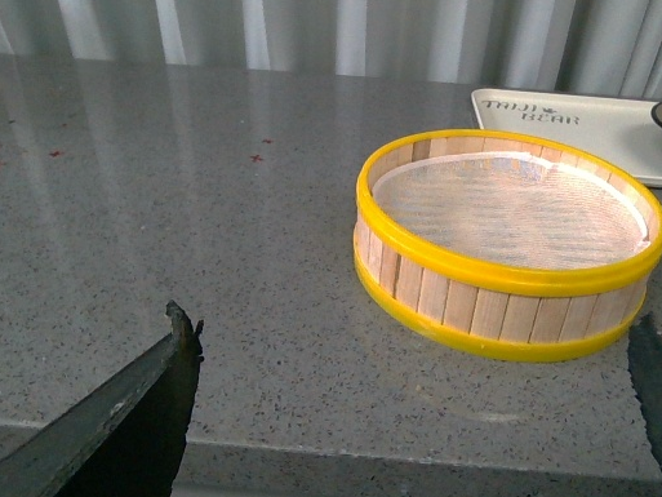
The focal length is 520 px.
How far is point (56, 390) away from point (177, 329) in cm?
24.4

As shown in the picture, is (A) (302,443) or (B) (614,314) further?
(B) (614,314)

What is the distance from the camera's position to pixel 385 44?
31.04 inches

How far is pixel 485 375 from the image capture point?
0.995 feet

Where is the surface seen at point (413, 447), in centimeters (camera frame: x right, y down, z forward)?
(4.2, 10.2, 26.4)

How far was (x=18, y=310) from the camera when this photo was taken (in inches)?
13.77

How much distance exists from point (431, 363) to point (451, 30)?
610 millimetres

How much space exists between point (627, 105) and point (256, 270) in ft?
2.105

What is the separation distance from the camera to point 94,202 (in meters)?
0.467

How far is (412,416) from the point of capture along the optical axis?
0.916ft

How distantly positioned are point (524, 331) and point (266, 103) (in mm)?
512

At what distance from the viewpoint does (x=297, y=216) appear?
1.486 ft

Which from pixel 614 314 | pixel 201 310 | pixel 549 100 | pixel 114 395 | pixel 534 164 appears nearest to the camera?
pixel 114 395

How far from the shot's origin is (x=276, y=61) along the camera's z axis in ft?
2.667

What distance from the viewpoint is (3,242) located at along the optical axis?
0.415 m

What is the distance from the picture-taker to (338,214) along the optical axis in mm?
454

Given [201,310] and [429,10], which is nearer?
[201,310]

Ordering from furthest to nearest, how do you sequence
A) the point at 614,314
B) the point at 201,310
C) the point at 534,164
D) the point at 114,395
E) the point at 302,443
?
1. the point at 534,164
2. the point at 201,310
3. the point at 614,314
4. the point at 302,443
5. the point at 114,395

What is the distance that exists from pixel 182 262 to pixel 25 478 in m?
0.338

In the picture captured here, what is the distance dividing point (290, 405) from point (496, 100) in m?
0.619

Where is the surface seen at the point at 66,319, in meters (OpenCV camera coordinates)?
(-0.170, 0.046, 0.343)

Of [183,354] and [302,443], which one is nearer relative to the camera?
[183,354]

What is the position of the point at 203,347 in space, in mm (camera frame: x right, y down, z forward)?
(-78, 61, 322)
